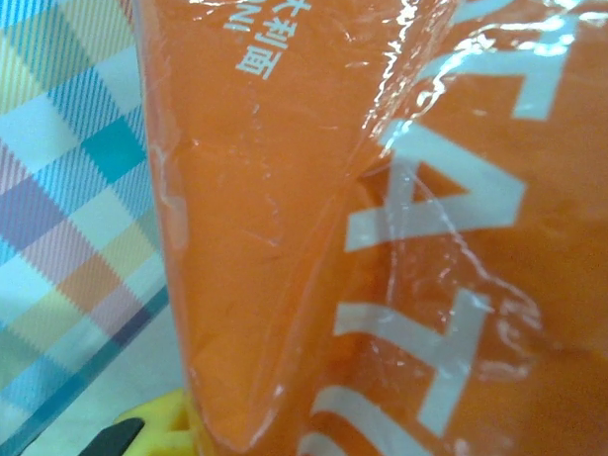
1. How much distance separates the camera from the point at (15, 128)?
54.0 centimeters
2. Please report the distance between the lens and the point at (127, 361).
70.6 centimeters
3. Estimate the distance that separates the point at (2, 347) and the point at (118, 406).
20.5 centimeters
4. What depth does the camera see the point at (118, 406) at?
64.5 centimeters
5. The point at (61, 225) — depth?
63.0 centimeters
6. Distance of the point at (93, 256) from the lens?
69.2 centimeters
7. Is it more than 100 centimeters from the camera to the point at (2, 347)? Reply YES or NO.
NO
